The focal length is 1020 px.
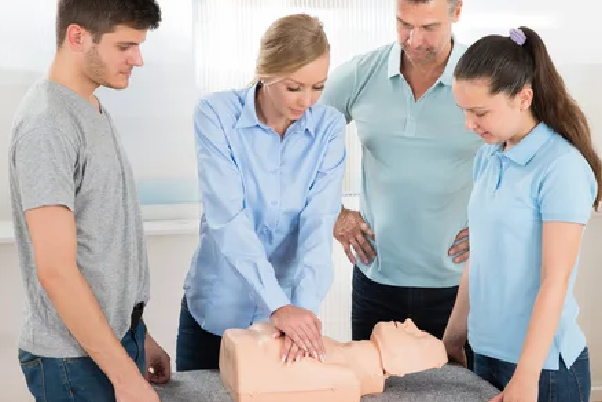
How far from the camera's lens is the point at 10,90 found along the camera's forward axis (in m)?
3.42

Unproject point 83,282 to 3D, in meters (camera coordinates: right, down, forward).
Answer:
(-0.35, 0.13, 1.64)

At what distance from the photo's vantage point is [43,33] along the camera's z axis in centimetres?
341

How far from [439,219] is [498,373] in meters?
0.60

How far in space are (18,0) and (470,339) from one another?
2.14 metres

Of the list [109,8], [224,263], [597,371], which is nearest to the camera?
[109,8]

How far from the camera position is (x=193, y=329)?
217 centimetres

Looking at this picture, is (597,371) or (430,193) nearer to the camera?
(430,193)

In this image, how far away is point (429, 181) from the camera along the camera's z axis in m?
2.38

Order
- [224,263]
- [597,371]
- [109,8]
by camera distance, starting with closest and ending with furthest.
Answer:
[109,8]
[224,263]
[597,371]

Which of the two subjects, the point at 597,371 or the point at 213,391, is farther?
the point at 597,371

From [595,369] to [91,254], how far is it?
9.06 ft

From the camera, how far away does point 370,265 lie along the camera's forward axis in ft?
8.19

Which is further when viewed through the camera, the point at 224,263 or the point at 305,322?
the point at 224,263

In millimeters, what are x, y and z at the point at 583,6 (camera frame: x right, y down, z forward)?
(1064, -733, 3810)

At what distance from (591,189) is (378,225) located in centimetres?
78

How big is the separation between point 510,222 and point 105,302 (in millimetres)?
715

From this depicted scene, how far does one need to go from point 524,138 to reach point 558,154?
8 cm

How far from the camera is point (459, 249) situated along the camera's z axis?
2.40 meters

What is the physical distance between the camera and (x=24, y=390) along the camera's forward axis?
351 centimetres

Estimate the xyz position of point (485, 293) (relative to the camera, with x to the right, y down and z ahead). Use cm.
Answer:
(34, 17, 186)

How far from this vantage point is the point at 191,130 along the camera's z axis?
3571 millimetres

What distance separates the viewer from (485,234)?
184cm
